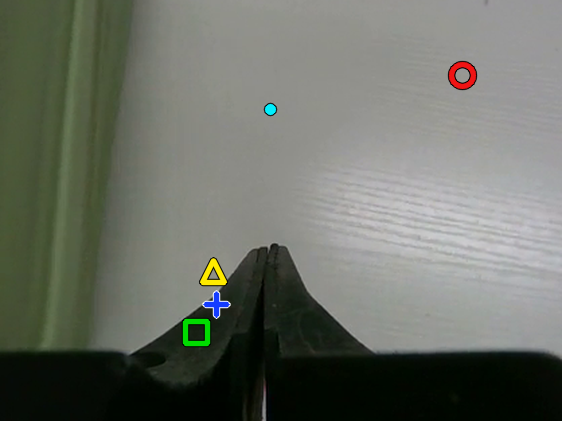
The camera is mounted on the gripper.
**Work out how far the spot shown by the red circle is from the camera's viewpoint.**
34.4 cm

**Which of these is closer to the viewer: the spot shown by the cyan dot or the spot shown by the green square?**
the spot shown by the green square

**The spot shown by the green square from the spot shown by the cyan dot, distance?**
27.6 cm

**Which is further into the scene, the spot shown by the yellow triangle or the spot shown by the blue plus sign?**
the spot shown by the yellow triangle

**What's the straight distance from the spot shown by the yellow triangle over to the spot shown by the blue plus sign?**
22.7 cm

